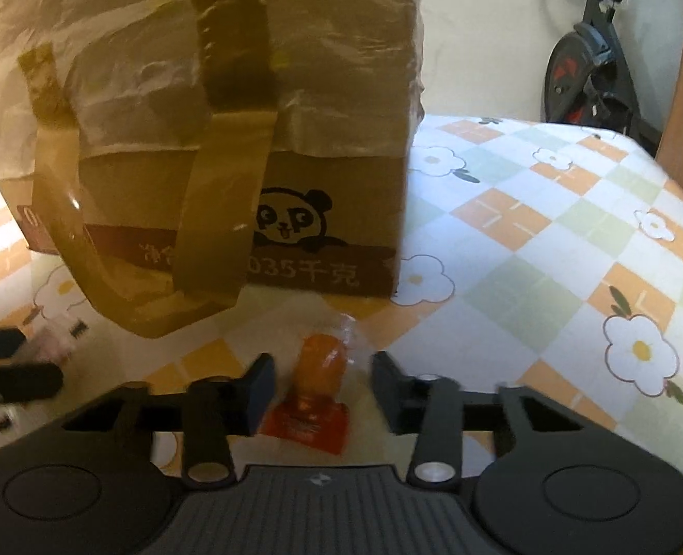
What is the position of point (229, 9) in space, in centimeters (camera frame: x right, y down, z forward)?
(-3.8, -9.3, 10.6)

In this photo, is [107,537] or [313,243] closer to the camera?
[107,537]

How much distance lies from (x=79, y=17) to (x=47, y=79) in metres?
0.04

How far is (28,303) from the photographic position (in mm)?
208

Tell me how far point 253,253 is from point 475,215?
0.496 feet

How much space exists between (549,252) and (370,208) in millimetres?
135

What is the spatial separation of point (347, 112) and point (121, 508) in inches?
5.27

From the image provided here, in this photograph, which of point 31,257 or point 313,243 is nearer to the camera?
point 313,243

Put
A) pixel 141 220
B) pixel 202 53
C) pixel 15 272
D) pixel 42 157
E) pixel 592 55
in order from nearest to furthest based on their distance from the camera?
1. pixel 202 53
2. pixel 42 157
3. pixel 141 220
4. pixel 15 272
5. pixel 592 55

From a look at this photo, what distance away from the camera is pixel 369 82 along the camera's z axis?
4.80 inches

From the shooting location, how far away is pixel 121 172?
16.3 centimetres

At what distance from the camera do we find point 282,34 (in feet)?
0.37

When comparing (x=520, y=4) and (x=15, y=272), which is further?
(x=520, y=4)

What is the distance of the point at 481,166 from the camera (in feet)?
0.98

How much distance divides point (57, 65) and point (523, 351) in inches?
10.42

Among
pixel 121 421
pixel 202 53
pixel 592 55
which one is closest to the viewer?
pixel 121 421

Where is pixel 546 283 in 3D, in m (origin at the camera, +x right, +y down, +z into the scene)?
(0.120, 0.004, 0.202)

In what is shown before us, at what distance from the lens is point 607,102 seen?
25.14 inches

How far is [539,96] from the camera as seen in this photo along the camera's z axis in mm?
1366

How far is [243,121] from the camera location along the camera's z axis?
0.441 ft

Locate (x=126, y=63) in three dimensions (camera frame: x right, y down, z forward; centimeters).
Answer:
(-8.7, -8.8, 12.2)

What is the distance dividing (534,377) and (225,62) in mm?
188

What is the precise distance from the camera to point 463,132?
0.35 m
